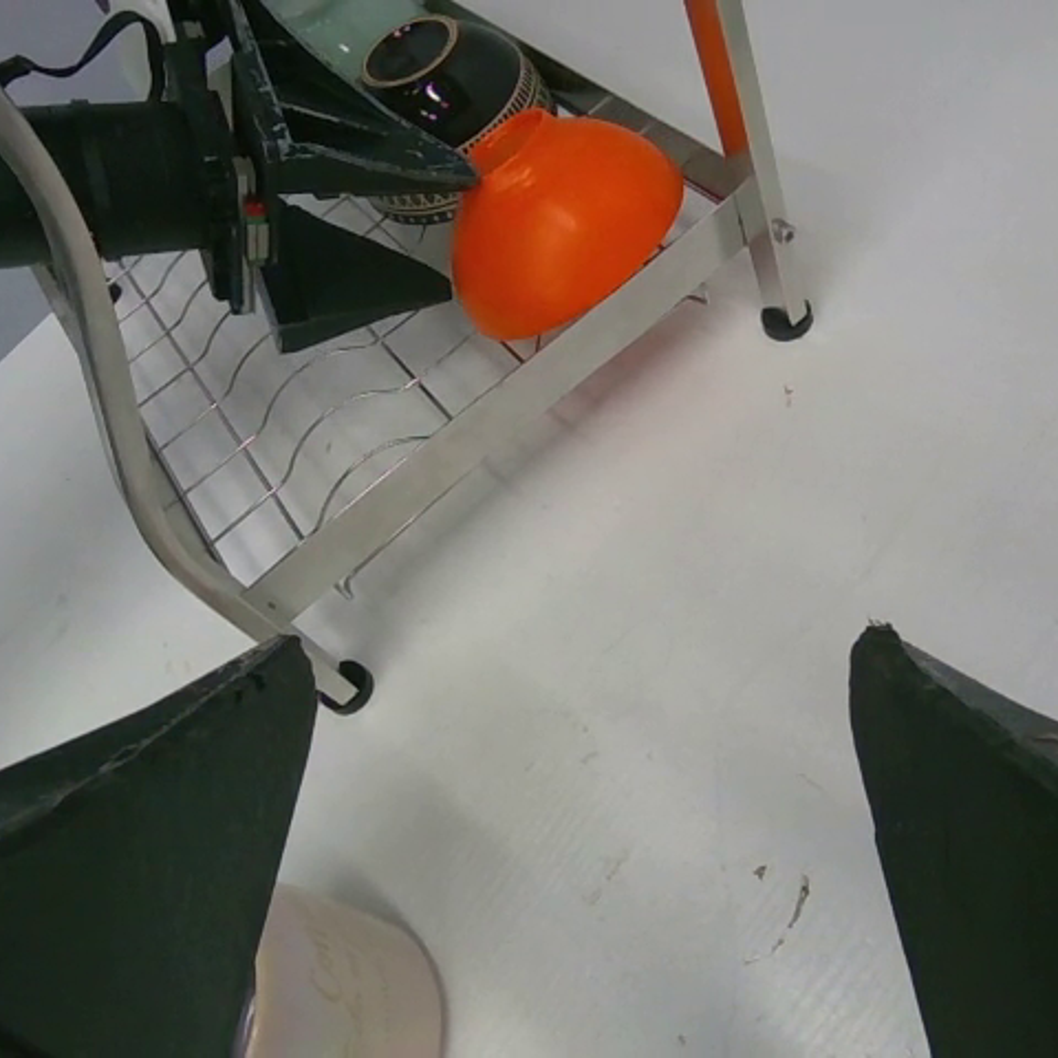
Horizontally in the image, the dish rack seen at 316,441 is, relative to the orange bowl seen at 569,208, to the left.
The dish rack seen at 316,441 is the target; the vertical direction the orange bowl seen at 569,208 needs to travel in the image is down.
